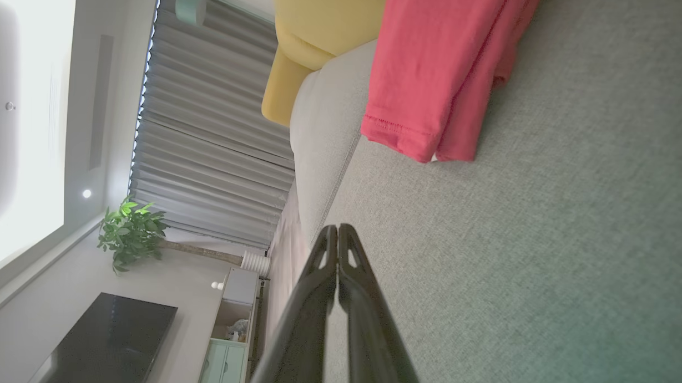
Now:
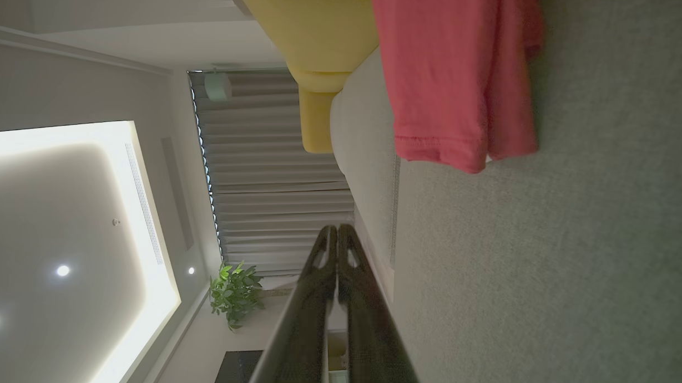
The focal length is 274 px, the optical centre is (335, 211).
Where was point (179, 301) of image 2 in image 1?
[61, 223]
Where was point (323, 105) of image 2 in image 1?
[296, 77]
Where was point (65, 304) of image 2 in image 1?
out of view
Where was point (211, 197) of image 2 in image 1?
[139, 122]
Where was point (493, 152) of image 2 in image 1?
[440, 151]
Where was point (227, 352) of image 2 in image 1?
[102, 293]
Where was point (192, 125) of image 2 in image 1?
[144, 35]
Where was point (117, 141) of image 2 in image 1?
[44, 15]
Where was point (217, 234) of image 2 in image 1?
[131, 164]
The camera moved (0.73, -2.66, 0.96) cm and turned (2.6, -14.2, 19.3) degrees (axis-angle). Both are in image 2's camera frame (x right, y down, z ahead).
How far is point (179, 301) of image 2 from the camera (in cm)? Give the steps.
Match in image 1: (61, 223)
Lens distortion: too large to triangulate
Depth ≈ 340.8 cm
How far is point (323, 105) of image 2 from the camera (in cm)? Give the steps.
Match in image 1: (296, 77)
Lens distortion: small
Without the rotation = (296, 77) rotated by (-2.6, 14.2, -19.3) degrees = (325, 103)
Shift in x = 325 - 323 = 2 px, too small to triangulate
Depth ≈ 261.9 cm
